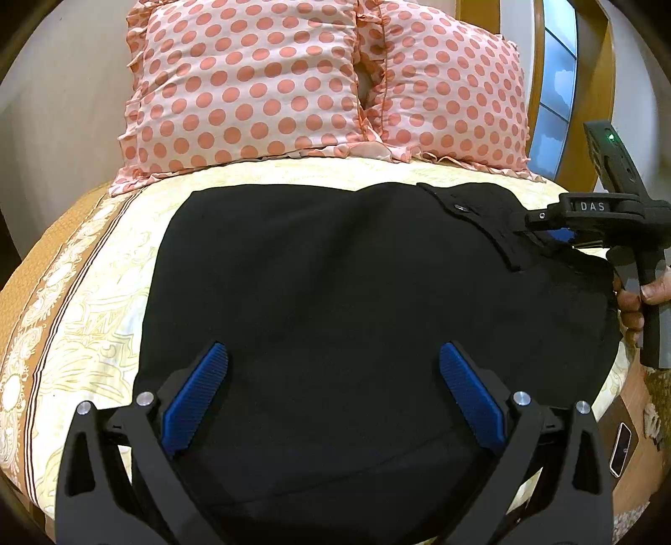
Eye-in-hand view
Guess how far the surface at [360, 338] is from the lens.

about 0.115 metres

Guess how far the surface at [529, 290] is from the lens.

about 0.135 metres

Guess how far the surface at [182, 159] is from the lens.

about 0.342 metres

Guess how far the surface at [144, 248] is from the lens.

about 0.193 metres

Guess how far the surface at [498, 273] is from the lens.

about 0.144 metres

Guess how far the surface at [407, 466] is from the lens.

about 0.074 metres

